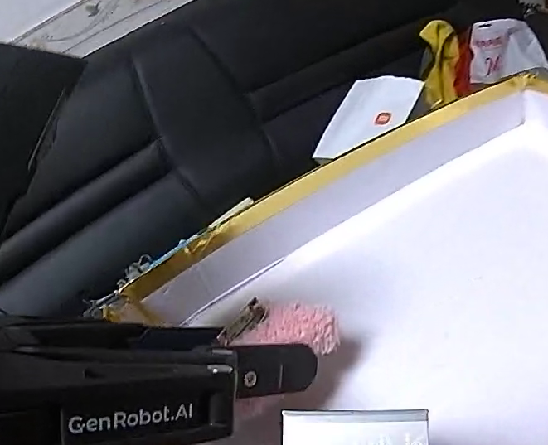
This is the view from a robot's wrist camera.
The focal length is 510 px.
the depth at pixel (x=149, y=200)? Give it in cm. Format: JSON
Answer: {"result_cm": 100.2}
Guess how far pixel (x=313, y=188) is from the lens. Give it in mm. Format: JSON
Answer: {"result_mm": 299}
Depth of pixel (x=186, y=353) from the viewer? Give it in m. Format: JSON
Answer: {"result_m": 0.145}
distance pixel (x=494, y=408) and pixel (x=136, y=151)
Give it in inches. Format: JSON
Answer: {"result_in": 36.5}
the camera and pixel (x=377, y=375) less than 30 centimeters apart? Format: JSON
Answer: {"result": true}
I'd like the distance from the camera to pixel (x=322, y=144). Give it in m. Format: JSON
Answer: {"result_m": 1.056}
